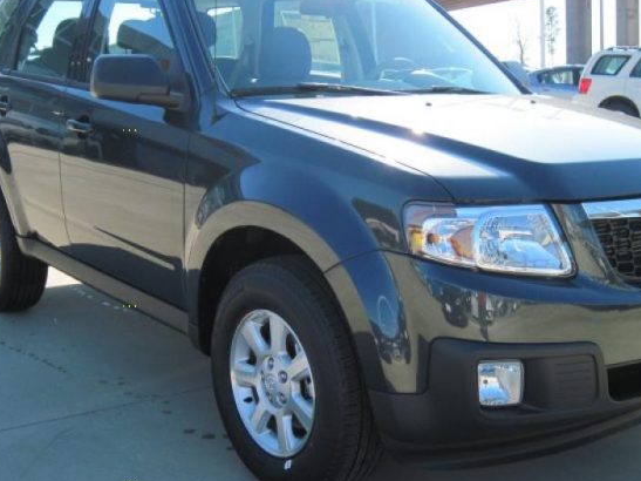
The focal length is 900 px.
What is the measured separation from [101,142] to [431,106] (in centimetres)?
148

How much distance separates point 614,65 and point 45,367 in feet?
51.8

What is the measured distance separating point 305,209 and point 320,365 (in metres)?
0.48

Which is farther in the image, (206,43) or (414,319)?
(206,43)

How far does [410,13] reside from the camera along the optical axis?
4325 millimetres

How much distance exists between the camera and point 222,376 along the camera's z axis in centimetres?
323

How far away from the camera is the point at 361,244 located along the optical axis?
2624mm

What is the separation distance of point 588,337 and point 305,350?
86 centimetres

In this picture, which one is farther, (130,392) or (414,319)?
(130,392)

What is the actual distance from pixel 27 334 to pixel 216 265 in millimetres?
2044

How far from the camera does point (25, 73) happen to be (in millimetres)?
4792

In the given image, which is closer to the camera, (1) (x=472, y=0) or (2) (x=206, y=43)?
(2) (x=206, y=43)

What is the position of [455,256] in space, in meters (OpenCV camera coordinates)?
(0.38, 0.04, 2.51)

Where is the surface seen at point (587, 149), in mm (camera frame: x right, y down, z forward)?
(844, -287, 2811)

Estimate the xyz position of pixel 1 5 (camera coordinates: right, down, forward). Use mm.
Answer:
(-1861, -1373, 5348)

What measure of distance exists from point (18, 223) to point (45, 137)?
66 centimetres

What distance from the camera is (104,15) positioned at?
165 inches

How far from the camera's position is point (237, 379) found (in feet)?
10.5

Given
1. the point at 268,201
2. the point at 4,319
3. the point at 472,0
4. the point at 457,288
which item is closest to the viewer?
the point at 457,288

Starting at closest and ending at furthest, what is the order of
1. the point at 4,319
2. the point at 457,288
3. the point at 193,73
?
the point at 457,288 → the point at 193,73 → the point at 4,319

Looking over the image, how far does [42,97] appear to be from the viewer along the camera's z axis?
4490 millimetres

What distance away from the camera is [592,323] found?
2499mm

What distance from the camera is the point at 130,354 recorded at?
463 centimetres
